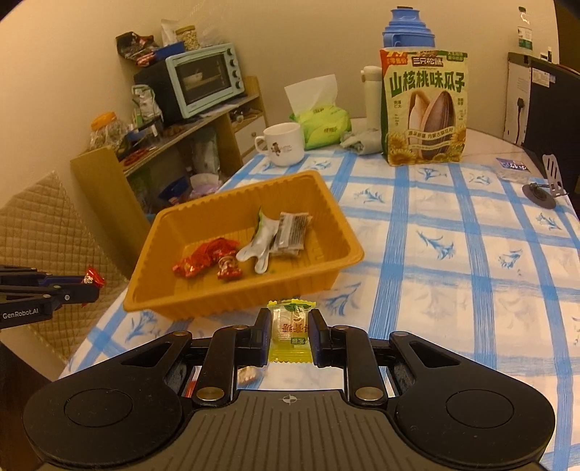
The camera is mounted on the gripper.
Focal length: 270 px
Query: i need the depth for pixel (306, 106)
No need to be exact.
Result: Depth: 61cm.
Query: i need the depth for pixel (305, 166)
No need to be exact.
Result: Depth: 58cm.
Query: i need the depth for pixel (101, 350)
No need to be exact.
Result: Depth: 30cm.
Query: i need the depth for pixel (461, 75)
No need to be exact.
Result: Depth: 36cm.
Query: i need the depth for pixel (139, 135)
No need to be exact.
Result: Depth: 88cm.
Query: i need the depth for pixel (153, 184)
No need to be exact.
Result: Depth: 119cm.
Query: need distance pixel (461, 75) to pixel (193, 274)
No need to be exact.
Result: I get 60cm.
Query: Need depth of pixel (193, 274) from the camera. No need to be exact.
Result: Close to 37cm.
